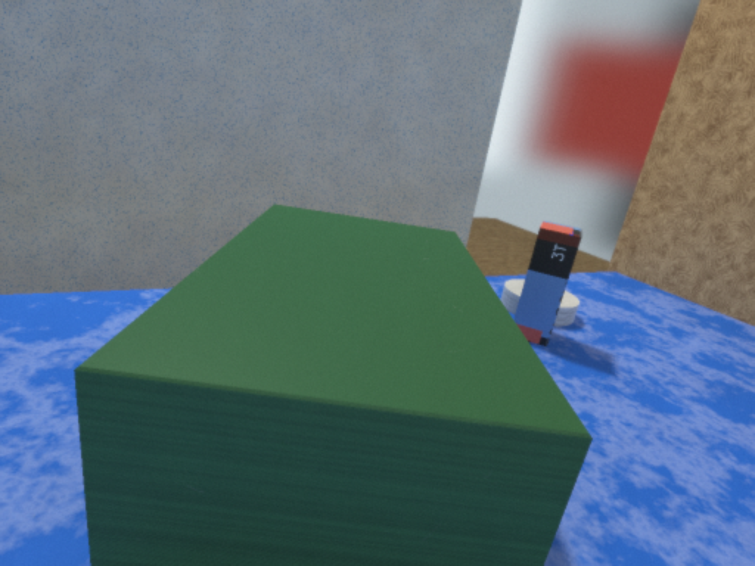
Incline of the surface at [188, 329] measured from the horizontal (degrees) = 0
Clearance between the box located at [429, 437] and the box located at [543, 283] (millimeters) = 63
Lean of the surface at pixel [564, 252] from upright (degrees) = 0
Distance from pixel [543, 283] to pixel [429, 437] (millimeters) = 265
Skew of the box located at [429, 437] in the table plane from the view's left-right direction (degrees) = 90
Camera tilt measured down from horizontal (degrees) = 20
